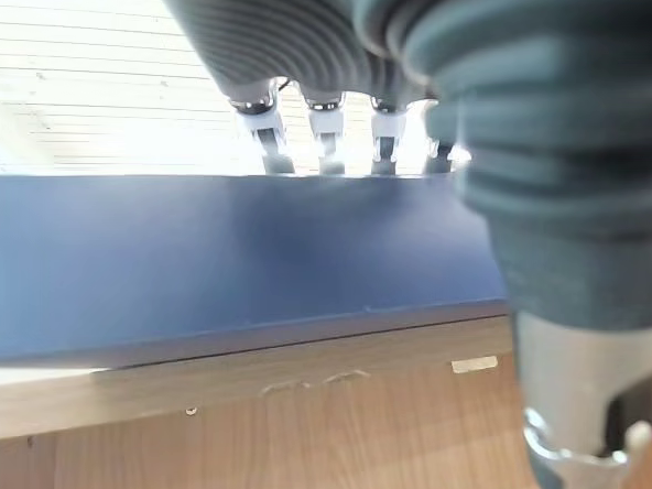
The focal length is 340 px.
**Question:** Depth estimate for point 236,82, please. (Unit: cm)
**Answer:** approximately 9.9 cm

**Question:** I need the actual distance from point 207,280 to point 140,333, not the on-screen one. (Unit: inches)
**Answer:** approximately 0.8 in

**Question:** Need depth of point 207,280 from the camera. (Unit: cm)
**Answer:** approximately 9.2 cm

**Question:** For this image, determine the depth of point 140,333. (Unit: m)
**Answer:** approximately 0.083 m

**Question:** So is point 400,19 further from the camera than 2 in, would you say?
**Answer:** yes

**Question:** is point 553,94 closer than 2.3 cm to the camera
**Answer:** no

